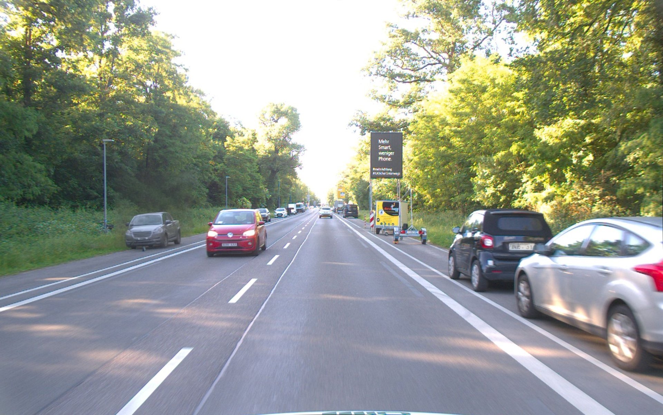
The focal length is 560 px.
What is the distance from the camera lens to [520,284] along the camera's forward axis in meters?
8.57

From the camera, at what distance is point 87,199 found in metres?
42.6

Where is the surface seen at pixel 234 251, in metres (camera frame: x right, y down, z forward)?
(-3.28, 1.45, 17.96)

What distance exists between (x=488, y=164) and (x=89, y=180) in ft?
97.6

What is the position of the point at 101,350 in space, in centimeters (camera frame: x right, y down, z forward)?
(-253, 149, 597)

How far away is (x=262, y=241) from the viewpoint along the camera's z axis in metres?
18.7

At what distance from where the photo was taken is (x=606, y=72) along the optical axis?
63.8 ft

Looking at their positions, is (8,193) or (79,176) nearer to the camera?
(8,193)

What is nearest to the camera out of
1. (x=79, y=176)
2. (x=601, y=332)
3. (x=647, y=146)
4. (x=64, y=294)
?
(x=601, y=332)

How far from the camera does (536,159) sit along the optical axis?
24147 millimetres

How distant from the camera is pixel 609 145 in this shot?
95.1ft

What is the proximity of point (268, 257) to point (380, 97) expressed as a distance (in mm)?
44399

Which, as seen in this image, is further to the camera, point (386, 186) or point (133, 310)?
point (386, 186)

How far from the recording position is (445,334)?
6792 mm

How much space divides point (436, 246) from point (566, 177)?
280 inches

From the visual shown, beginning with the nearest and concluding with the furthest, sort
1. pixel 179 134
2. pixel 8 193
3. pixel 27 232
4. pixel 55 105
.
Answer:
1. pixel 27 232
2. pixel 8 193
3. pixel 55 105
4. pixel 179 134

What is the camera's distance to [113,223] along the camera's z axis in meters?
34.2

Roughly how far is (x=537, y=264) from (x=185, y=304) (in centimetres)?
532

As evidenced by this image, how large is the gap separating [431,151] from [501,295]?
34747 mm

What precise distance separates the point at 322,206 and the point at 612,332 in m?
70.7

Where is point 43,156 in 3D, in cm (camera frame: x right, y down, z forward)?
(-1795, -275, 3409)

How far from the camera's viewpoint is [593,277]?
6.22 meters

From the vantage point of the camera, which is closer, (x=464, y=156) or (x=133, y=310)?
(x=133, y=310)
